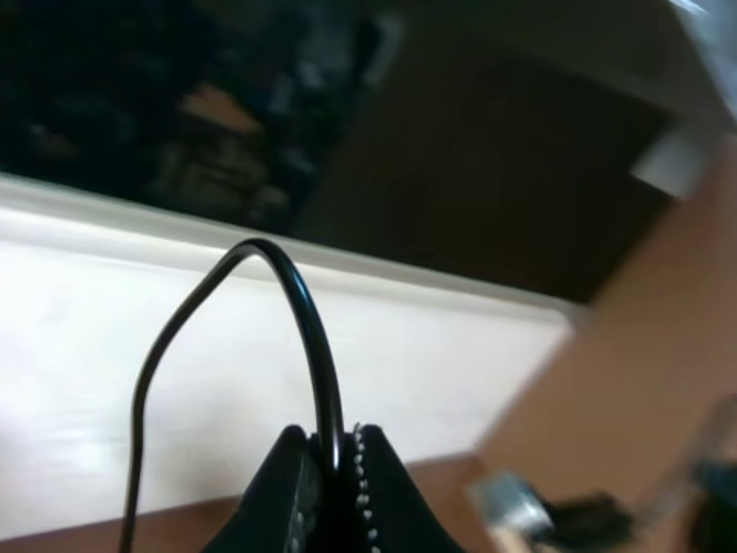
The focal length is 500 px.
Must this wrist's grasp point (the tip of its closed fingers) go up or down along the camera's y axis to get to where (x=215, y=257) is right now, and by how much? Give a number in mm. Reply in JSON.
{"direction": "up", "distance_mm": 51}

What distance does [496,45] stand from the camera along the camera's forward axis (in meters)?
0.570

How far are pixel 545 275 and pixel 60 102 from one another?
2.630 ft

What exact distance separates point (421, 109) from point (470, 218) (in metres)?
0.205

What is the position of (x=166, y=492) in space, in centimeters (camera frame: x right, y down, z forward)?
(-24.6, 26.3, 58.8)

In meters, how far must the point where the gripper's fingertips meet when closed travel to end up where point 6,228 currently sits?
0.335

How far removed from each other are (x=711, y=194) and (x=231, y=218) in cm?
80.0

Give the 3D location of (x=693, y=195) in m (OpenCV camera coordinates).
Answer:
(0.549, -0.137, 0.881)

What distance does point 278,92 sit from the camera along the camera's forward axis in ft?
1.500

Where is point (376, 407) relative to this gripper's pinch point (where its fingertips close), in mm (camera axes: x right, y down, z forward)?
(19, 166, 668)

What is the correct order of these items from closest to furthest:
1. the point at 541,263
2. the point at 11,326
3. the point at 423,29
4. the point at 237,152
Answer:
1. the point at 11,326
2. the point at 237,152
3. the point at 423,29
4. the point at 541,263

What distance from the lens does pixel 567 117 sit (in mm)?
707

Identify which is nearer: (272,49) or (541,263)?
(272,49)

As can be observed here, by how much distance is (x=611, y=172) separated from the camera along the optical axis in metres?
0.848

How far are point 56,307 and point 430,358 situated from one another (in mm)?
529

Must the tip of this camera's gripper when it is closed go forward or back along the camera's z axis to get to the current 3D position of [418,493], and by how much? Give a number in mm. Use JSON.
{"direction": "back", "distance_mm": 27}

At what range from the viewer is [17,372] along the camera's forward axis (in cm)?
38.1

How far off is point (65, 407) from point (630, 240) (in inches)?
36.69

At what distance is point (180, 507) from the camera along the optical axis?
24.51 inches

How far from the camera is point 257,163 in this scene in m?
0.482

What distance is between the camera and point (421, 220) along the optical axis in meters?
0.664

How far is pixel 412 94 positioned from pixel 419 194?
0.131 metres

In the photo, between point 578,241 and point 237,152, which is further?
point 578,241

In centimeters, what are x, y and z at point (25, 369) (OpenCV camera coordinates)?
(-27.9, 7.6, 38.3)

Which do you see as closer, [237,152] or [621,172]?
[237,152]

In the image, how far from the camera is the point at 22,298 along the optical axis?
348mm

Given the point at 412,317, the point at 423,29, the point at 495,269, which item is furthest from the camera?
the point at 495,269
